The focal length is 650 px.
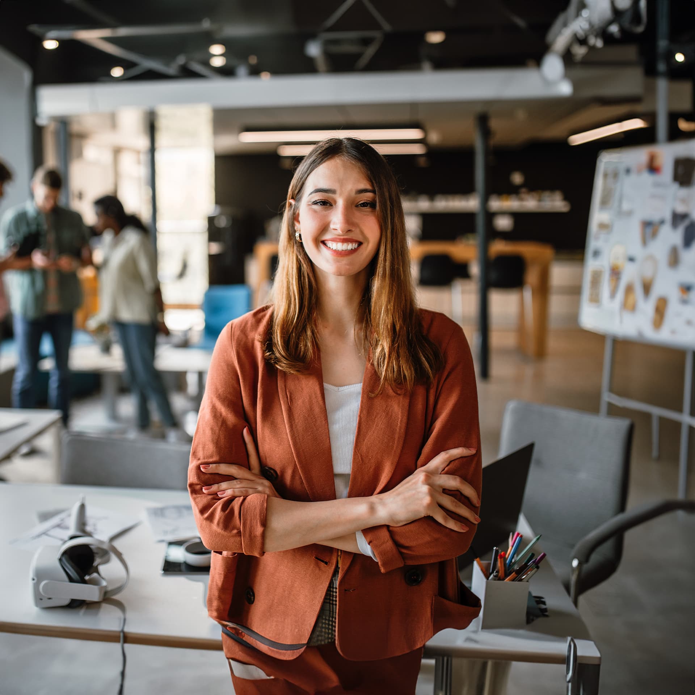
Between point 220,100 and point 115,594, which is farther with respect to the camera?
point 220,100

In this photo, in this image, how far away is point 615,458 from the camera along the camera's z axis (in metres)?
2.14

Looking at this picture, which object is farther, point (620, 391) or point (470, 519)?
point (620, 391)

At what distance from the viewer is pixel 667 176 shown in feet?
11.8

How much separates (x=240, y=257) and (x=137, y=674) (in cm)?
1021

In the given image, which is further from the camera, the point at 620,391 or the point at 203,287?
the point at 203,287

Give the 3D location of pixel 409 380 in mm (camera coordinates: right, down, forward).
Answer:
(113, 60, 1192)

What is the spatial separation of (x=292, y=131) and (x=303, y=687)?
9707 millimetres

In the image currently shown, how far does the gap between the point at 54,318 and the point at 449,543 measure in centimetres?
395

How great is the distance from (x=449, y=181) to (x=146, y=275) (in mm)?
8925

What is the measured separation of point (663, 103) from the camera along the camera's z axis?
4141mm

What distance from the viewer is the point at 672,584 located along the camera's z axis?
2.90m

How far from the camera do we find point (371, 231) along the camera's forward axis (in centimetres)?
121

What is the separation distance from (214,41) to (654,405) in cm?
539

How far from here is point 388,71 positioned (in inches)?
267

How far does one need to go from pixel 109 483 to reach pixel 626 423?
171cm

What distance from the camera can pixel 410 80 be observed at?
6.80 meters

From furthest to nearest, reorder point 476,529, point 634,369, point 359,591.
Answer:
point 634,369
point 476,529
point 359,591

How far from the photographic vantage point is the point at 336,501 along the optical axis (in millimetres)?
1145

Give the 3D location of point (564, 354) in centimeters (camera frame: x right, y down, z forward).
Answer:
(279, 10, 836)

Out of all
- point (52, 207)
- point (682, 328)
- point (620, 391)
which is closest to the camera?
point (682, 328)

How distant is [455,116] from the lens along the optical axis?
862 centimetres

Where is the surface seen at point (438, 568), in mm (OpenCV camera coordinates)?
(168, 410, 1208)
